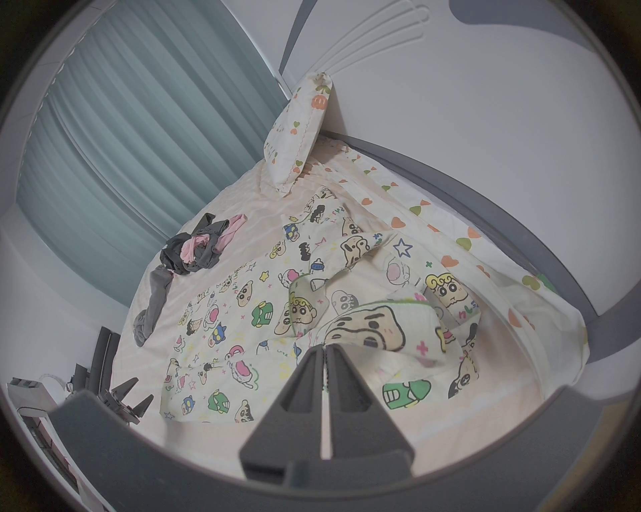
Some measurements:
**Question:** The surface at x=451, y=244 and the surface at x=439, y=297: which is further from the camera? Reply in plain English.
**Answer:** Of the surface at x=451, y=244 and the surface at x=439, y=297, the one with the larger depth is the surface at x=451, y=244.

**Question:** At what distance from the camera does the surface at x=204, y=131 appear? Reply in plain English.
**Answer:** In this image, the depth of the surface at x=204, y=131 is roughly 1010 mm.

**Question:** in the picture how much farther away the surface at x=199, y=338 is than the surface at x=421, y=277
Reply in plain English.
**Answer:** The surface at x=199, y=338 is more remote from the camera than the surface at x=421, y=277 by 132 mm.

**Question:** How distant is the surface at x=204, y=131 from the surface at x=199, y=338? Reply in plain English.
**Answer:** In the real scene, the surface at x=199, y=338 and the surface at x=204, y=131 are separated by 1496 mm, point to point.

